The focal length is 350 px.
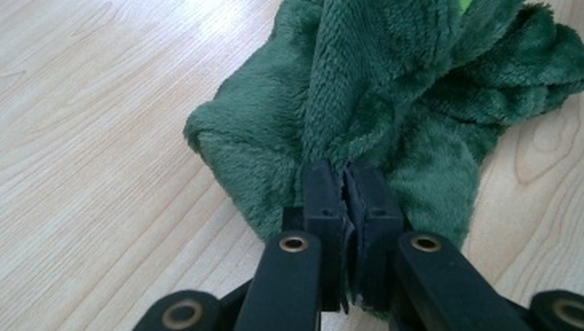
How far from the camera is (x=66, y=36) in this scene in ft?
0.786

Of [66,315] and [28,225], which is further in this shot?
[28,225]

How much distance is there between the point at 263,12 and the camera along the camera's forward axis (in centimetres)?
22.3

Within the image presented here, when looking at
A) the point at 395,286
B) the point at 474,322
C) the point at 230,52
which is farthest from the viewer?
the point at 230,52

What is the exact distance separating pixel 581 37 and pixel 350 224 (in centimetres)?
18.5

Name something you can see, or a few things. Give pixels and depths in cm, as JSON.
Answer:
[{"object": "cloth", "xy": [377, 79], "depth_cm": 11.0}]

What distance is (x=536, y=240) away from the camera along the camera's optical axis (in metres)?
0.137

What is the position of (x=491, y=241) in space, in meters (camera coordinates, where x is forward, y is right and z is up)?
(0.139, 0.082, -0.031)

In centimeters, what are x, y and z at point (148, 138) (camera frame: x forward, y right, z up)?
(18.9, -7.7, 1.4)

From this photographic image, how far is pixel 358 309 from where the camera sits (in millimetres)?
136

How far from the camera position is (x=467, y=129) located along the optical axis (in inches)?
5.77

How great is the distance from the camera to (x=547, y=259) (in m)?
0.133

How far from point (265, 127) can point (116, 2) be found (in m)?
0.208

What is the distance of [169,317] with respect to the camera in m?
0.057

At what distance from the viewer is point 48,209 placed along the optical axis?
0.177 meters

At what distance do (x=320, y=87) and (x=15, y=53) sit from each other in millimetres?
242

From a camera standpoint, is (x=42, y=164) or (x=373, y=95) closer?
(x=373, y=95)

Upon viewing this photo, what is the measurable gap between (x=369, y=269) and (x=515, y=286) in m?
0.089
